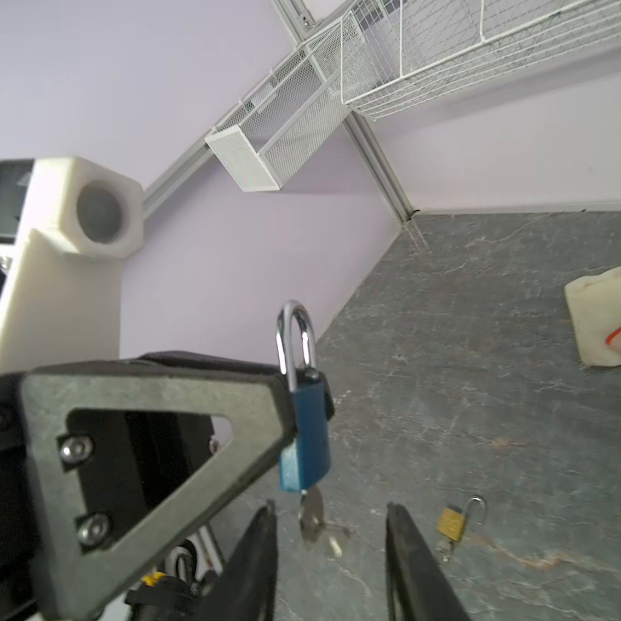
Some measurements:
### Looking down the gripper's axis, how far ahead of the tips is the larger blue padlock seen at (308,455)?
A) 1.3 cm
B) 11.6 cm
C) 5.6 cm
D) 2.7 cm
A)

